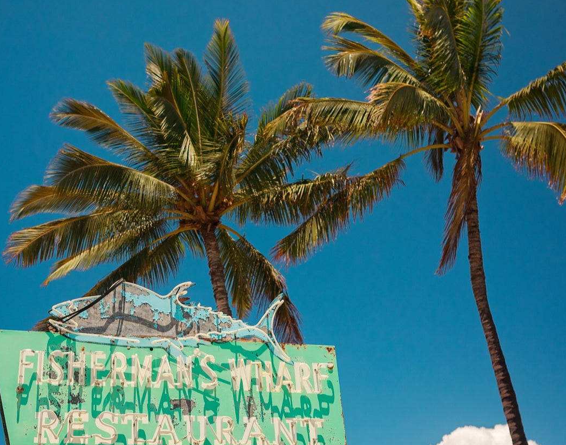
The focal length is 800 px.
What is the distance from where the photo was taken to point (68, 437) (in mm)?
9660

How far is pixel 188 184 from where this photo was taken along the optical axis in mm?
17606

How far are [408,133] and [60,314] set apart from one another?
9296mm

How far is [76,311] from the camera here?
34.6 feet

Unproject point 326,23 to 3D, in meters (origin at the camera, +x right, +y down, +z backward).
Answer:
(0.98, -4.47, -18.14)

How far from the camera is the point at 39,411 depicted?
9.66 meters

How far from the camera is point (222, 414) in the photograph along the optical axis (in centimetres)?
1059

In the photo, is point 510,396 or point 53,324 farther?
point 510,396

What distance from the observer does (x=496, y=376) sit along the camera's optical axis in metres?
15.5

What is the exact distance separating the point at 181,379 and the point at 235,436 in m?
1.02

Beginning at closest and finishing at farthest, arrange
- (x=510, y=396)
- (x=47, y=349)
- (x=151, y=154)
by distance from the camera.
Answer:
1. (x=47, y=349)
2. (x=510, y=396)
3. (x=151, y=154)

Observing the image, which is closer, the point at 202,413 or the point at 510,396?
the point at 202,413

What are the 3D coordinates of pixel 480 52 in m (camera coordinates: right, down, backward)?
(4.20, -3.61, -17.27)

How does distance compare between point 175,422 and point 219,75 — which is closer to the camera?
point 175,422

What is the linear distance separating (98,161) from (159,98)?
260 cm

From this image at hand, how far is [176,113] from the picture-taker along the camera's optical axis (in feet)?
59.5

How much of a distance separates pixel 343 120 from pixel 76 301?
799 cm

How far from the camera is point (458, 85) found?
16773mm

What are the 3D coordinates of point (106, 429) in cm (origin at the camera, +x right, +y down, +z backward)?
(-220, 258, -991)

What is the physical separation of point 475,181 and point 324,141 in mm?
3280

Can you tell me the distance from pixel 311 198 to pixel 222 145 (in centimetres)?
231

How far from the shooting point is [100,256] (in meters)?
18.3

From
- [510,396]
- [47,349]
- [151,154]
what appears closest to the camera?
[47,349]
